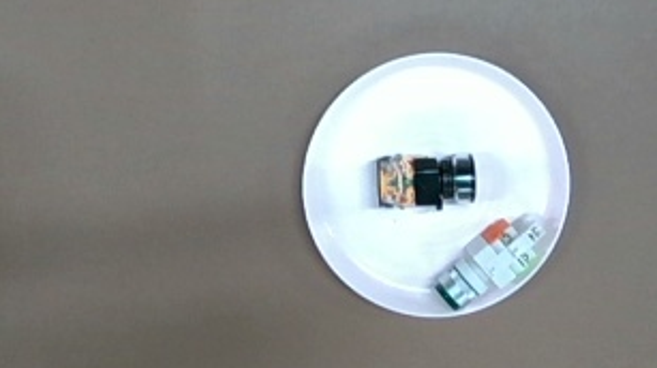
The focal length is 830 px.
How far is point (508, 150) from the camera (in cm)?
58.7
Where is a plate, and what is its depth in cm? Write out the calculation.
Location: (437, 103)
Endpoints: (302, 185), (570, 185)
Size in the image = 570 - 302 = 268 px
True size: about 18.7 cm
Distance = focal length * true size / size in the image = 830 * 18.7 / 268 = 57.9 cm
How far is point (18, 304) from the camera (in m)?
0.611
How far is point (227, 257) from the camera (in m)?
0.603
